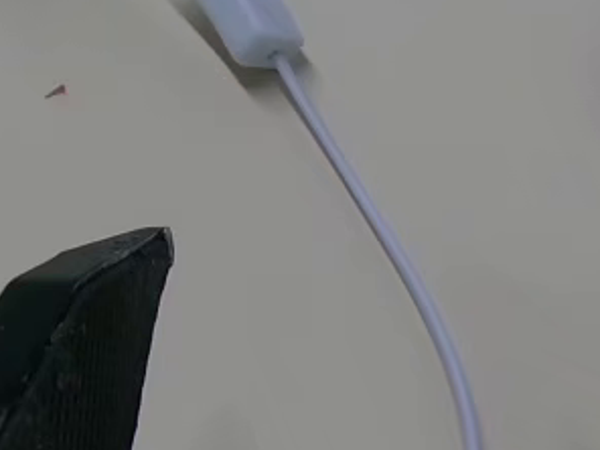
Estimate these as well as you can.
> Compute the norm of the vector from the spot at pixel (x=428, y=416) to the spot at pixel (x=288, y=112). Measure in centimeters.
It's about 10.4 centimeters.
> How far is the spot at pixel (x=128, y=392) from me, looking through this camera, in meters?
About 0.090 meters.
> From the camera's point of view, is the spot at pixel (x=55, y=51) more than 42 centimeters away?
Nope
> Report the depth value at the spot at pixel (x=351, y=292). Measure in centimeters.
Depth: 20.3 centimeters.
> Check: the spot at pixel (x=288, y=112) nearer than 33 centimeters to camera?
Yep
